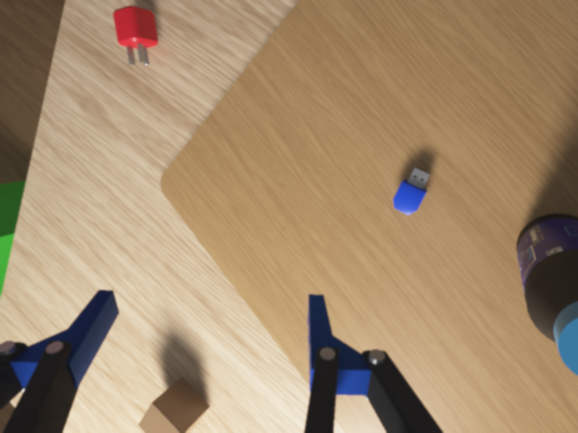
Please give distance of the USB stick located at (x=411, y=191) from the plug located at (x=135, y=32).
Roughly 10.4 inches
Who is nearer to the camera, the bottle located at (x=552, y=280) or the plug located at (x=135, y=32)?
The bottle
I need to know: is pixel (x=447, y=73) over 6.2 inches from the camera?
Yes
Tell me how far into the scene the block located at (x=174, y=410) sits, measured from the camera.
Roughly 16.7 inches
Please report the distance between the lens and the USB stick located at (x=411, y=191).
Roughly 11.3 inches
